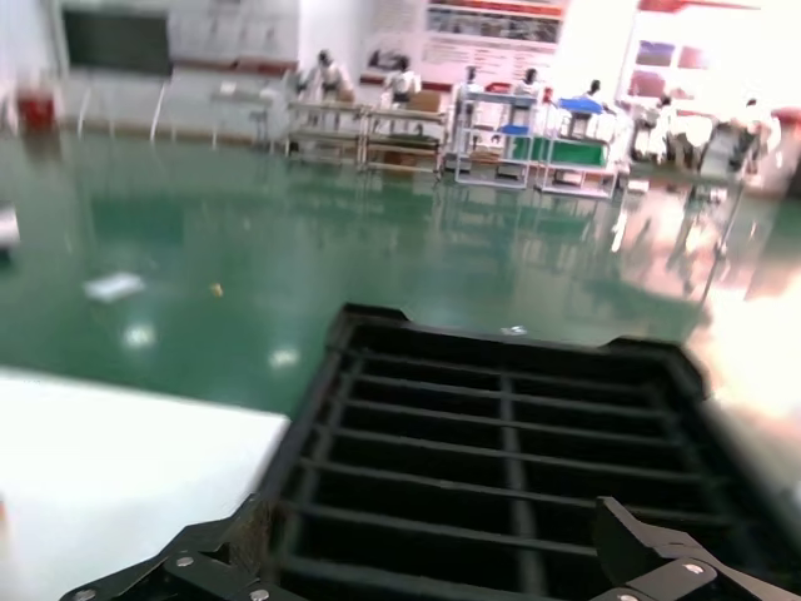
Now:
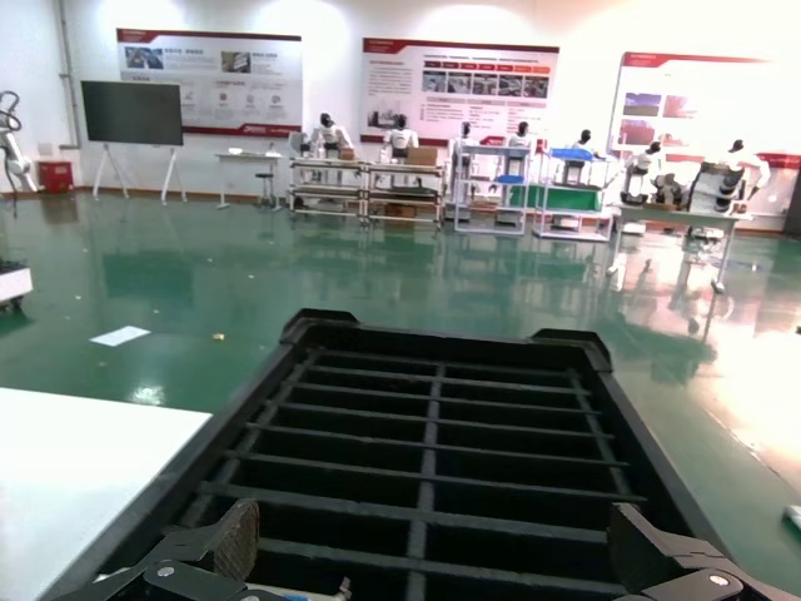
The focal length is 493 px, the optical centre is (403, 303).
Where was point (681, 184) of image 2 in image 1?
[694, 144]
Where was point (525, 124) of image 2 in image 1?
[533, 71]
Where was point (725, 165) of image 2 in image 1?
[740, 126]
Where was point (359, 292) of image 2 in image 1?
[355, 242]
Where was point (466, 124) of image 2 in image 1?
[471, 68]
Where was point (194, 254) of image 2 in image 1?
[186, 200]
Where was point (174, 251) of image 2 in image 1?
[165, 195]
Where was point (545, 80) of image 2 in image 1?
[555, 23]
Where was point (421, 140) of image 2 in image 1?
[423, 84]
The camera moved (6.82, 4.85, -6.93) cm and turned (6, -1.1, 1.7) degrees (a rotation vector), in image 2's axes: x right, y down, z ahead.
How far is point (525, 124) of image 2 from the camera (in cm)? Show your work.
In image 1: (533, 71)
Lens distortion: small
With the camera's turn undone = (533, 71) rotated by (-6, 1.1, -1.7) degrees = (531, 127)
Disparity in x = 531 - 525 = 6 px, too small to triangulate
Depth by eye ≈ 632.3 cm
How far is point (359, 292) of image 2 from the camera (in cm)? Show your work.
In image 1: (355, 242)
Lens distortion: small
With the camera's turn undone = (355, 242) rotated by (-6, 1.1, -1.7) degrees = (364, 295)
Disparity in x = 364 - 359 = 5 px, too small to triangulate
Depth by eye ≈ 357.5 cm
